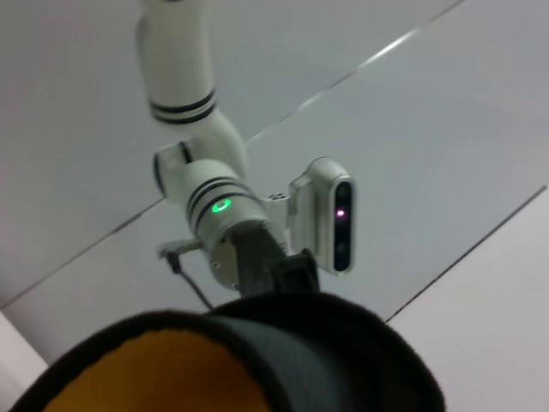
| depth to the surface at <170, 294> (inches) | 28.0 |
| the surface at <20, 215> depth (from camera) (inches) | 24.5 |
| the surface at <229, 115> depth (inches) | 28.0 |
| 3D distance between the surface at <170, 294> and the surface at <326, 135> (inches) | 12.7 |
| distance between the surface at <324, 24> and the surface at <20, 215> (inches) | 18.8 |
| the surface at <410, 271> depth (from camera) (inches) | 34.8 |
